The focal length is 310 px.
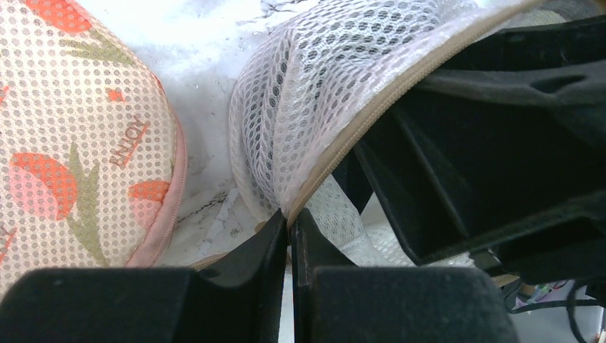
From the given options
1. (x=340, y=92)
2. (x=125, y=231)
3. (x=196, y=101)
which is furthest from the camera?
(x=196, y=101)

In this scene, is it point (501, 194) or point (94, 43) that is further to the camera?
point (94, 43)

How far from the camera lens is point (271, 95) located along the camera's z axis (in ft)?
0.43

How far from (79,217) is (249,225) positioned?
3.72 inches

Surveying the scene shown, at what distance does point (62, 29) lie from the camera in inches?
4.49

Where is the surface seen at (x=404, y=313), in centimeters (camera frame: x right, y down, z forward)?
(1.0, 1.4, 3.1)

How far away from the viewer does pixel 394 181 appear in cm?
11.7

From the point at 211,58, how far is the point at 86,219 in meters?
0.10

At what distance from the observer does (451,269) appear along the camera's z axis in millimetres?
34

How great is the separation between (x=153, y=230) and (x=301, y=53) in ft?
0.31

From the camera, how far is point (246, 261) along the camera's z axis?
0.08 m

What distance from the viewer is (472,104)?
86 millimetres

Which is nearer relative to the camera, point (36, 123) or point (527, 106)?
point (527, 106)

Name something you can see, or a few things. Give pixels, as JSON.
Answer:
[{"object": "mesh dome", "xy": [321, 86]}]

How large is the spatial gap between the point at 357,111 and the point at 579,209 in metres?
0.06

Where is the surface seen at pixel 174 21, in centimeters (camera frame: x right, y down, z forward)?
(-6.7, -8.0, 15.8)

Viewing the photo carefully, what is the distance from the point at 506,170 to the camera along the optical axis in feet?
0.28

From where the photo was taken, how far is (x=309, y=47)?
4.41 inches
